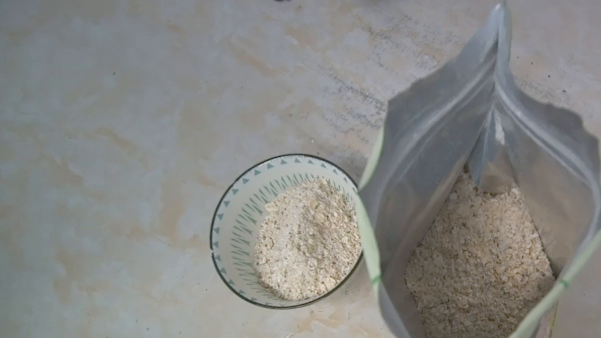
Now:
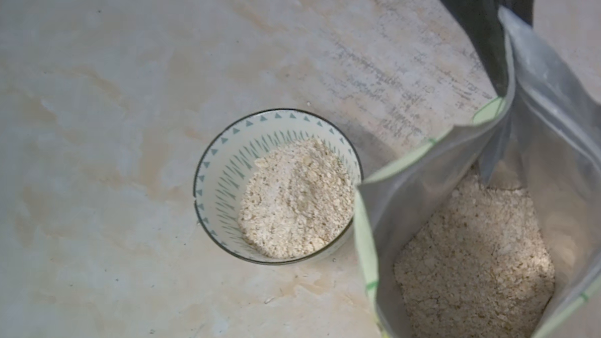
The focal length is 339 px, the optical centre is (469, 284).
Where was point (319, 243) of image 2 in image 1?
[331, 282]
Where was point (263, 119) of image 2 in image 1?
[270, 166]
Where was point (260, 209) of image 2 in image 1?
[274, 253]
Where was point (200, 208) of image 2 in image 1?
[216, 259]
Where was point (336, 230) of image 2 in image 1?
[346, 267]
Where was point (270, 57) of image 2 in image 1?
[273, 99]
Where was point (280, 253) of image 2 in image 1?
[294, 295]
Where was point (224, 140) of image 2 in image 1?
[235, 191]
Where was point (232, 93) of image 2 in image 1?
[240, 138]
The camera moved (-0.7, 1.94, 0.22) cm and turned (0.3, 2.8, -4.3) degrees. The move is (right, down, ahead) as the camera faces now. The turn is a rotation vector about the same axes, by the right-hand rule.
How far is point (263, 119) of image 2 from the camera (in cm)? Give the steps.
Match in image 1: (270, 166)
Lens distortion: small, but non-square pixels can throw off triangulation
Depth ~ 25.3 cm
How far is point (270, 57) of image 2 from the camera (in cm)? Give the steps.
Match in image 1: (273, 99)
Lens distortion: small, but non-square pixels can throw off triangulation
Depth ~ 33.1 cm
